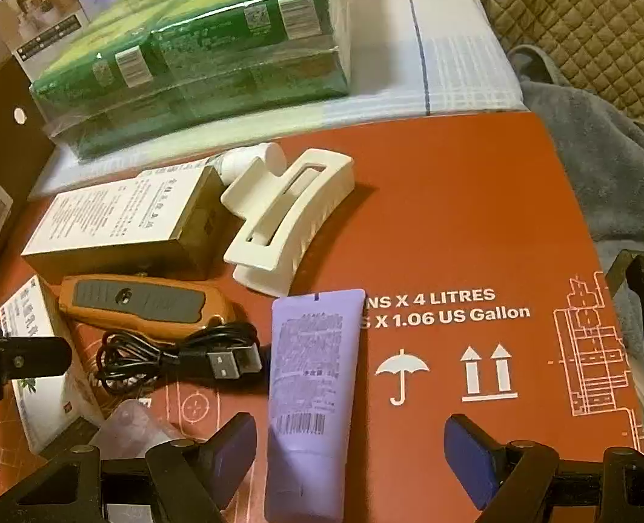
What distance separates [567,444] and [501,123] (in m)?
0.213

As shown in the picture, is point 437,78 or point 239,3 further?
point 437,78

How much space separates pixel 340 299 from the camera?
0.698 feet

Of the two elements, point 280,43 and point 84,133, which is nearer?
point 280,43

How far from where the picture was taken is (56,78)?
0.316 metres

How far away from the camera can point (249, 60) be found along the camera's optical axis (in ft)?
1.004

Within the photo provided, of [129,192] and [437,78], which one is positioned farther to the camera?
[437,78]

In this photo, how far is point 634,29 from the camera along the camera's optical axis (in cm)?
51.4

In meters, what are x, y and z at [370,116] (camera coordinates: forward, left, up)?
(0.310, -0.033, 0.103)

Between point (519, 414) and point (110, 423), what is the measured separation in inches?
7.22

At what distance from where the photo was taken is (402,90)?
0.323 m

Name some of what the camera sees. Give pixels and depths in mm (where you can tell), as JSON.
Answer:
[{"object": "lilac plastic tube", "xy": [314, 379], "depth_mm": 176}, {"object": "coiled black USB cable", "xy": [182, 355]}]

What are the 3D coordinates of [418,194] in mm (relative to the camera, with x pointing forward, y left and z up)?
(254, -55, 39)

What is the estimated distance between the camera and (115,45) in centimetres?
30.1

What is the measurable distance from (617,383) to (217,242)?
22.5 cm

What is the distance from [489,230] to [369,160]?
93 millimetres

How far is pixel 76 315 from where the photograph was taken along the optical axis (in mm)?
249

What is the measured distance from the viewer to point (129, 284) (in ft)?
0.785
